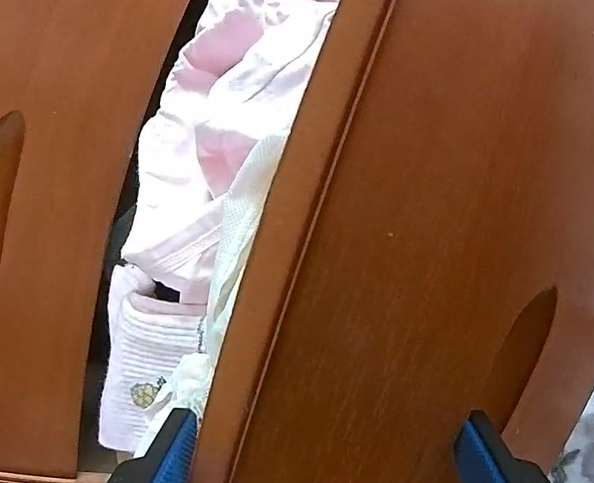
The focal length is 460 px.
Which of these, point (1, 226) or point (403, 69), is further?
point (1, 226)

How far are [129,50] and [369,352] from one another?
217mm

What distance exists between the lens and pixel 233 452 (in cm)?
7.6

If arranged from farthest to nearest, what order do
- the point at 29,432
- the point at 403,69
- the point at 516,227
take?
1. the point at 29,432
2. the point at 516,227
3. the point at 403,69

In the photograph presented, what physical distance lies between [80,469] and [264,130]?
0.283 meters

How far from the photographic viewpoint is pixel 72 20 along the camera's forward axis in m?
0.203

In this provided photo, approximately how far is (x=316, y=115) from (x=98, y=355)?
25.5 cm

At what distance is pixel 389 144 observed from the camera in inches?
2.82

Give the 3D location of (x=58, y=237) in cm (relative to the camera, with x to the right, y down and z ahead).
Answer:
(-13.5, -0.6, 23.2)

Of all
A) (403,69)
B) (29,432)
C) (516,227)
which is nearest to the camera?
(403,69)

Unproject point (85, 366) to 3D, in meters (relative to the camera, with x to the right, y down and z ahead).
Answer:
(-0.135, 0.075, 0.257)

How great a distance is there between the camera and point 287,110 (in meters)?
0.147

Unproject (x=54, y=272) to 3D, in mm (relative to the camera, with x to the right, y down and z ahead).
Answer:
(-140, 14, 235)

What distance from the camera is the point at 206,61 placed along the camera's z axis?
179 mm

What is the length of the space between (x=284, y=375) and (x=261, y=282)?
1.7cm

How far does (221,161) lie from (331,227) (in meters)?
0.099

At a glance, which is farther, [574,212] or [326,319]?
[574,212]

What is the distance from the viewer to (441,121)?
0.074m

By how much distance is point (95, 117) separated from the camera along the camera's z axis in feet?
0.738

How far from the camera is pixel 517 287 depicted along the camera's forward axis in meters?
0.096

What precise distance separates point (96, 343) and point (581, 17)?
0.293 m

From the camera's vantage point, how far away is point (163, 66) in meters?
0.240
